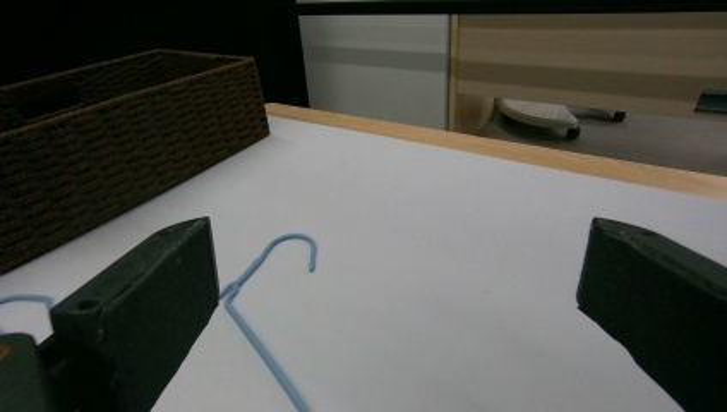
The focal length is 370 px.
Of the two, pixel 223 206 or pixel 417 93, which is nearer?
pixel 223 206

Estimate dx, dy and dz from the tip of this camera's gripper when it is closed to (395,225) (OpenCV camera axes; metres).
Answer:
(0.024, 0.010, 0.254)

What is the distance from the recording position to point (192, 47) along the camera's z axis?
1.158 m

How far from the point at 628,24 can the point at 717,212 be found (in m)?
1.015

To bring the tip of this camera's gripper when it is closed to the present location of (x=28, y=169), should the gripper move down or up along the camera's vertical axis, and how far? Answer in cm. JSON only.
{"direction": "up", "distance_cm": 4.4}

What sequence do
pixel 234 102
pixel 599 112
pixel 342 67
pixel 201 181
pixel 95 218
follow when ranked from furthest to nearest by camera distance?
pixel 599 112 > pixel 342 67 > pixel 234 102 > pixel 201 181 > pixel 95 218

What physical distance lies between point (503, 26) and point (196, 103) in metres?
1.160

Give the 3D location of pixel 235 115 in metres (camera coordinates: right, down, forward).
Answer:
(-0.178, -0.128, 0.523)

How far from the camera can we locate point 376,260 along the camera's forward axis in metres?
0.329

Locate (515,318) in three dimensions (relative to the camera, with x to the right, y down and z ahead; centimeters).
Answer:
(11.0, 8.0, 26.5)

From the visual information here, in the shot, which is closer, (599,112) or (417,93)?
(417,93)

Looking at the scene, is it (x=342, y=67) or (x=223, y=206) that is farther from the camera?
(x=342, y=67)

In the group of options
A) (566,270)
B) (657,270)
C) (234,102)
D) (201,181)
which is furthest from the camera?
(234,102)

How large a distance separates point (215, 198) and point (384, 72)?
4.261ft

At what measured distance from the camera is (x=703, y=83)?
1.049 metres

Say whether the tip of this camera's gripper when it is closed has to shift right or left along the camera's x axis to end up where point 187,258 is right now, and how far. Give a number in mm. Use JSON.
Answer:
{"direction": "left", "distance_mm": 47}

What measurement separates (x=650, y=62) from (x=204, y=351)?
4.512 feet

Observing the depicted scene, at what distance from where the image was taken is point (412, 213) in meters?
0.380

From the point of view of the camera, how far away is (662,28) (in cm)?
104.3

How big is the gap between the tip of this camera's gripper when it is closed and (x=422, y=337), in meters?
0.172

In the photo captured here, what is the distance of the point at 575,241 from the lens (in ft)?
1.068

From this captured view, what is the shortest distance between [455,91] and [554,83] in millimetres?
354

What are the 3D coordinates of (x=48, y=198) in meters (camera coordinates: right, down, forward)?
(-0.313, -0.009, 0.369)

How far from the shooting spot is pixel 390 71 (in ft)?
5.134

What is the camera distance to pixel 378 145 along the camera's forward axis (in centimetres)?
52.3

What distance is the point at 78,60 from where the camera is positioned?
3.053 feet
